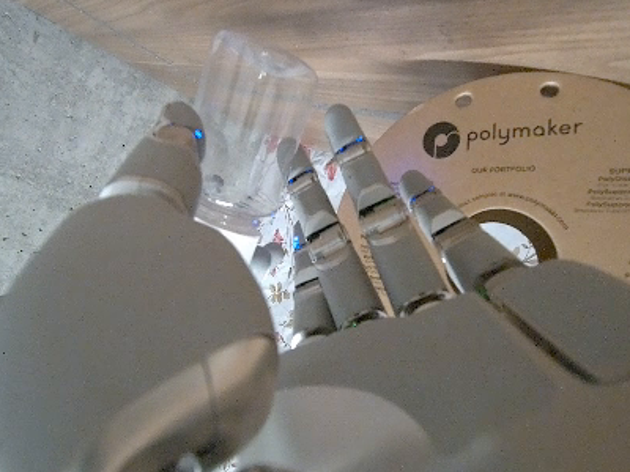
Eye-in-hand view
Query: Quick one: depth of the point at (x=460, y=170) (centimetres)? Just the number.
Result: 21.1
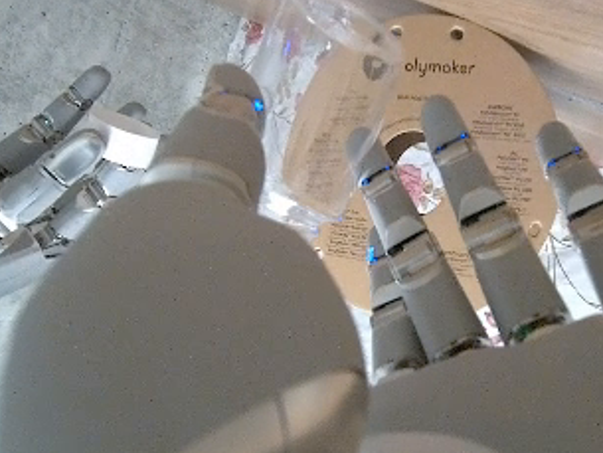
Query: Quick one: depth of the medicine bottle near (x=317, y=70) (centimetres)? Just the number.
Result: 13.7
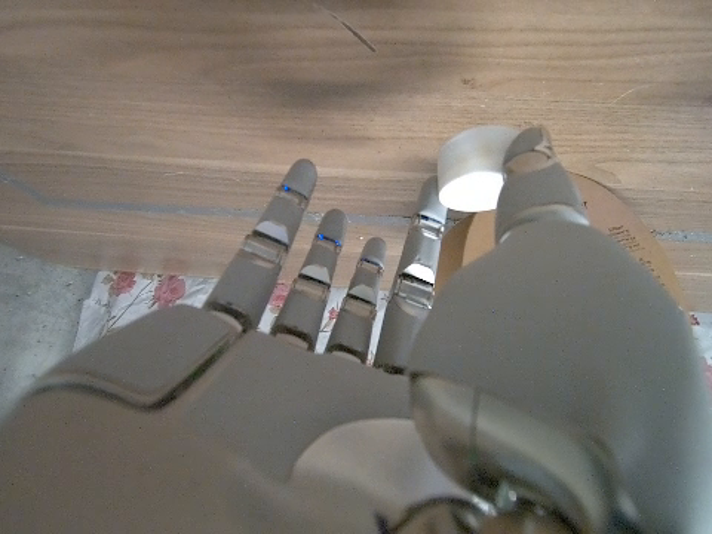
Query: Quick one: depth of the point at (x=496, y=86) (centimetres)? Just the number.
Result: 19.6
